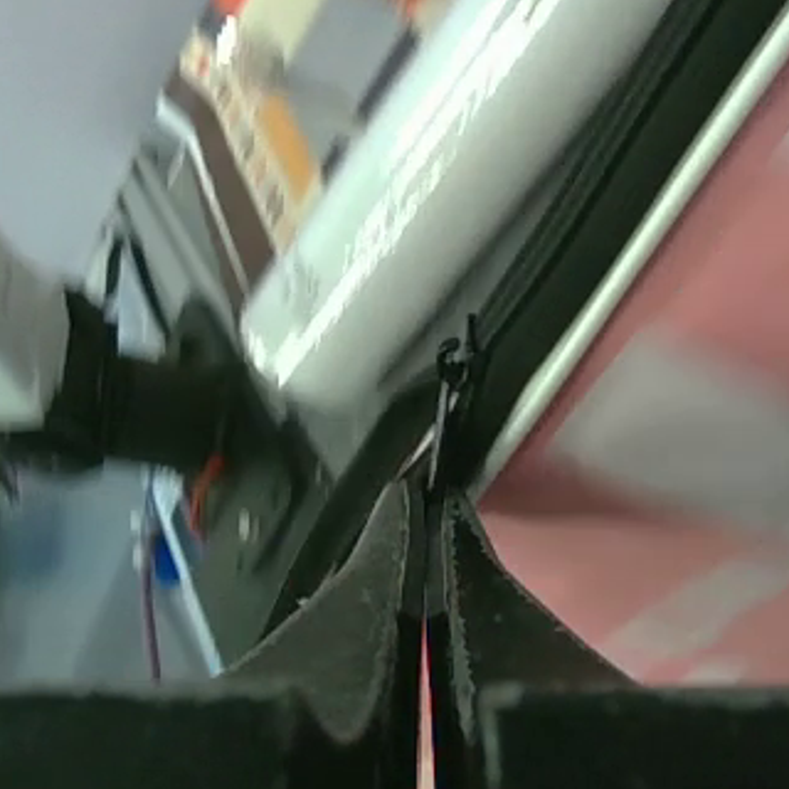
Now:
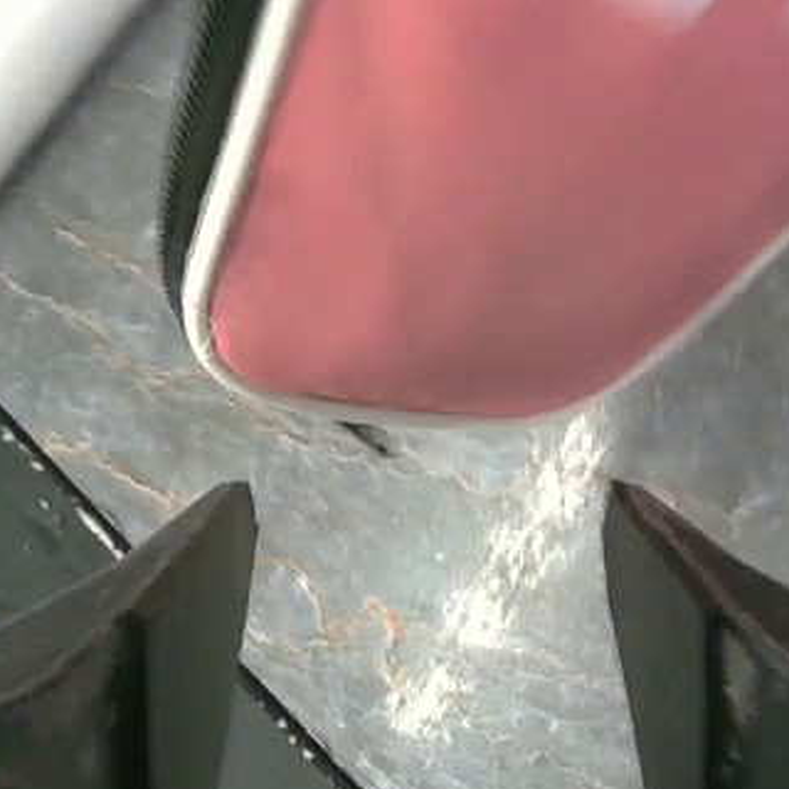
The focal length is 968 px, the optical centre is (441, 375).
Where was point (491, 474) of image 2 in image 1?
hidden
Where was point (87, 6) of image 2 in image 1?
[458, 233]
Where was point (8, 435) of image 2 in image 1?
hidden
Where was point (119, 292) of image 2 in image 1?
hidden
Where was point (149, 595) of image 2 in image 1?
on the gripper
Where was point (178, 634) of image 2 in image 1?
on the gripper
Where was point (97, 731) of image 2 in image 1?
on the gripper
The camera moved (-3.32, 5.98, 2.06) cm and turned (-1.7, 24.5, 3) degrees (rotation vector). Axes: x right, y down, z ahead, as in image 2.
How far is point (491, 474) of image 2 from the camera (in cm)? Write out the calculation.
Same point in image 1: hidden, so can't triangulate
Depth ≈ 25.2 cm
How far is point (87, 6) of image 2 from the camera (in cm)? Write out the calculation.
Same point in image 1: (458, 233)
Lens distortion: small
With the camera's turn undone = (458, 233) rotated by (1.7, -24.5, -3) degrees = (10, 199)
Shift in y = 199 − 6 = 193 px
Pixels from centre = 199 − 375 = -176 px
Depth = (focal length × move down − pixels from centre × move ahead) ÷ shift = (968 × 5.98 − (-176) × 2.06) ÷ 193 = (5788.64 − (-362.56)) ÷ 193 = 6151.2 ÷ 193 = 31.9 cm
